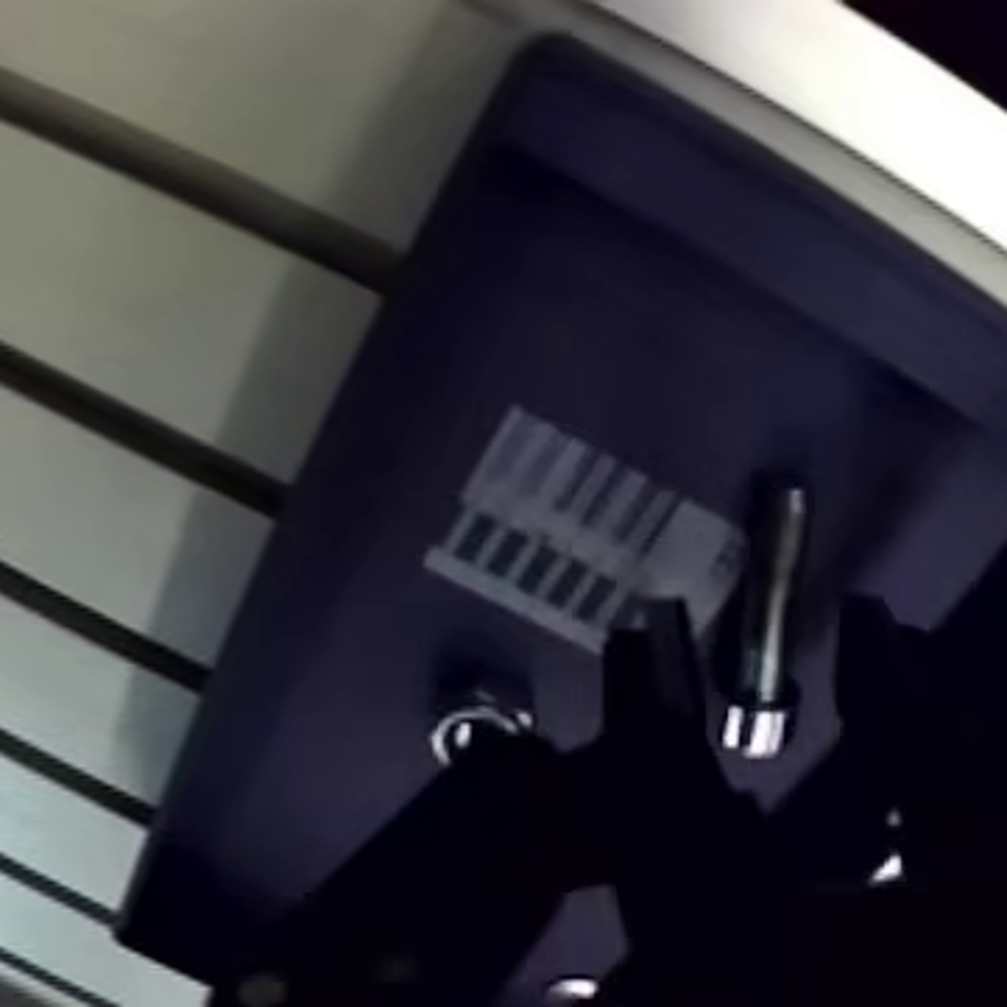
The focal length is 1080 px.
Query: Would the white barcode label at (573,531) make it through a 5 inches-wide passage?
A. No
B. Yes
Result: B
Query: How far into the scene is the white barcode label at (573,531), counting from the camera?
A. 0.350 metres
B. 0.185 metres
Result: B
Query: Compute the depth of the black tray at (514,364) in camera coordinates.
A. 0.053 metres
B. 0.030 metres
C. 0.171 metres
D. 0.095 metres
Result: C
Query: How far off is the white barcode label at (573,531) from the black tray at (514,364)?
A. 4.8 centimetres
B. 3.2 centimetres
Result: B
